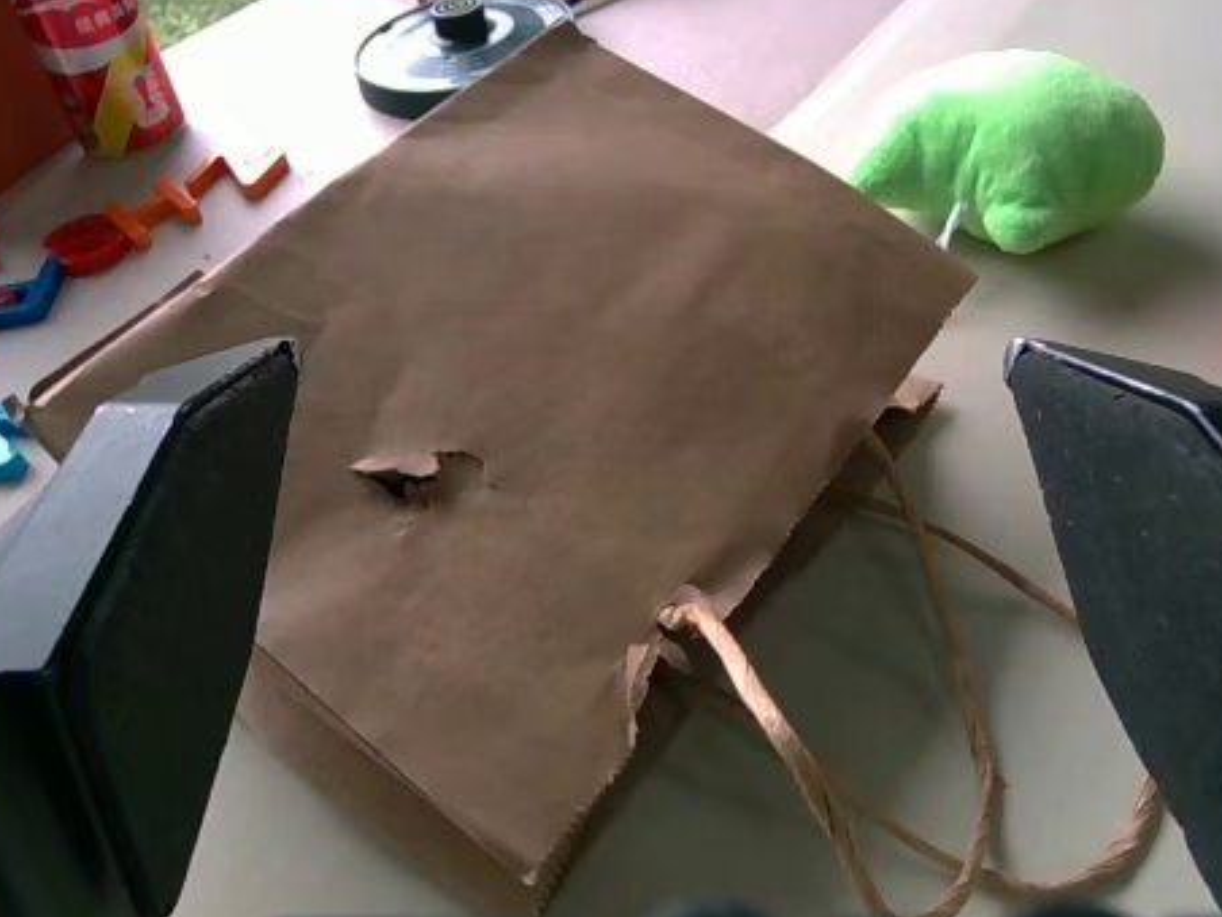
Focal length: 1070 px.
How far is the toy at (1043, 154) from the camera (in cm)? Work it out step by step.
True size ≈ 8.4 cm
Endpoints: (884, 135), (1158, 168)
Apparent size = √((1158 - 884)² + (168 - 135)²) = 276 px
Depth = focal length × true size / apparent size = 1070 × 8.4 / 276 = 32.6 cm
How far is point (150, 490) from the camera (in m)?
0.071
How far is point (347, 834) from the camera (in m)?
0.239
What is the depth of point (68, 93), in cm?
49.3
